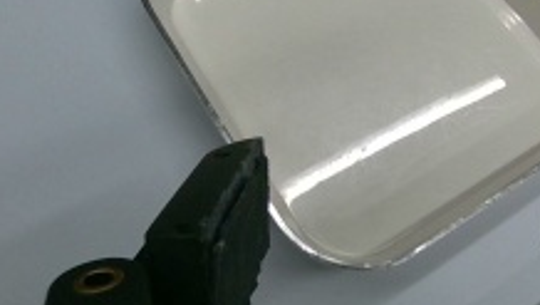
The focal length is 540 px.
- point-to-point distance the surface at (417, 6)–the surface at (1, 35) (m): 0.168
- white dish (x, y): (382, 58)
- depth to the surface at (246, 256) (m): 0.085
